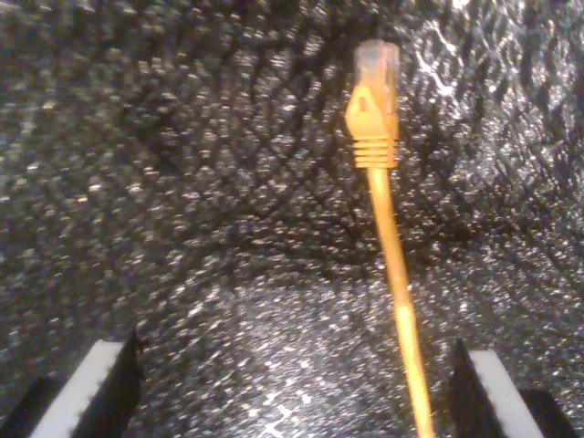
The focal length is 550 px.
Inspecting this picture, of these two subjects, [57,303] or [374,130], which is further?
[57,303]

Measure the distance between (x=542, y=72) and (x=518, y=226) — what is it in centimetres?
4.9

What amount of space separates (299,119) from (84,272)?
0.292ft

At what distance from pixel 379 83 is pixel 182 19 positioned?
0.061m

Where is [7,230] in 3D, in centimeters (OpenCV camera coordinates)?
(-9.5, 0.4, 18.4)

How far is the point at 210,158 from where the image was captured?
0.177m

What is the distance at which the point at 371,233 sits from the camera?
185 millimetres

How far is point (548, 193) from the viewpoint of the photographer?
0.181 meters

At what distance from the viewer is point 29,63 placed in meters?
0.167

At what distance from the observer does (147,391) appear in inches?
8.02

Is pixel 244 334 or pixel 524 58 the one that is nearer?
pixel 524 58

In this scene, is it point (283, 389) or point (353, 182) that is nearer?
point (353, 182)

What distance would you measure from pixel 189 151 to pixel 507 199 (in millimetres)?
104

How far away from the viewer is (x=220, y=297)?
0.192m

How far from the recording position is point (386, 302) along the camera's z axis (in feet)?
0.633

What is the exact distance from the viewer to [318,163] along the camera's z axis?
0.178 meters

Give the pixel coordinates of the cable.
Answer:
(395,275)

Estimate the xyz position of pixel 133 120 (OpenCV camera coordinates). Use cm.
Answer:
(-5.1, -3.0, 17.3)
